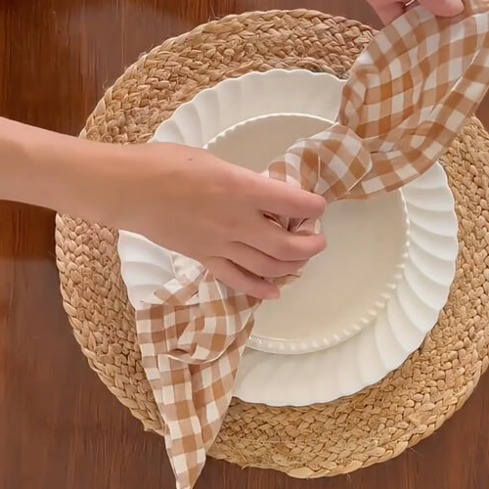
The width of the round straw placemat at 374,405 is 0.380 meters.
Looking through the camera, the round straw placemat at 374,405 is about 0.850 meters away.
